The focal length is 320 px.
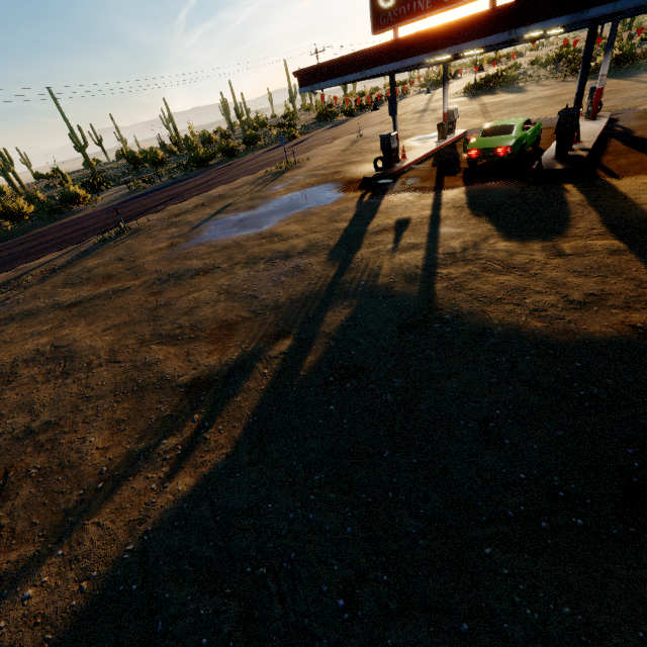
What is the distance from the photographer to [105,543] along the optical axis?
156 inches

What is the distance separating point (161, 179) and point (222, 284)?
26.8m

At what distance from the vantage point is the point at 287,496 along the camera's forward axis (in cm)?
397

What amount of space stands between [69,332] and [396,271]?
8807 millimetres

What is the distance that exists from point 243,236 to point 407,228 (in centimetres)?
621

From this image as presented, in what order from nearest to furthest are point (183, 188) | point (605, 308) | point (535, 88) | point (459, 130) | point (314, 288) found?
point (605, 308) → point (314, 288) → point (459, 130) → point (183, 188) → point (535, 88)

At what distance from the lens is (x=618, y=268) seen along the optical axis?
6203mm

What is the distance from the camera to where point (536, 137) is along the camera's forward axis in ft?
47.3

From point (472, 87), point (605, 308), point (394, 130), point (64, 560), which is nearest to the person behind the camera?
point (64, 560)

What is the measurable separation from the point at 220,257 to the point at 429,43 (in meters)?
9.66

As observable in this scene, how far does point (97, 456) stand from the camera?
5117mm

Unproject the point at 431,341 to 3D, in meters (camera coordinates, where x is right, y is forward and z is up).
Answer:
(1.89, 5.69, -0.31)

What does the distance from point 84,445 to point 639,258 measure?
35.1 feet

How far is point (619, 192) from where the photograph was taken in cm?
897

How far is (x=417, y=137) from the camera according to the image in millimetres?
23328

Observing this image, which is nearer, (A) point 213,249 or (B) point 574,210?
(B) point 574,210

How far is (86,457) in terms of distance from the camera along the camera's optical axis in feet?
16.8

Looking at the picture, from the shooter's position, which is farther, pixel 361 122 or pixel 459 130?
pixel 361 122

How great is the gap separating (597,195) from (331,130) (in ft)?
106

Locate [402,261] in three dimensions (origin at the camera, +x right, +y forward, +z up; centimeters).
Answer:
(201, 818, 157)

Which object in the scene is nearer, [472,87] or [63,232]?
[63,232]

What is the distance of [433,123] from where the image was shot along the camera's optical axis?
2689 centimetres

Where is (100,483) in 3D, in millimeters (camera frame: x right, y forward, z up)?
(-3243, 4707, -2331)
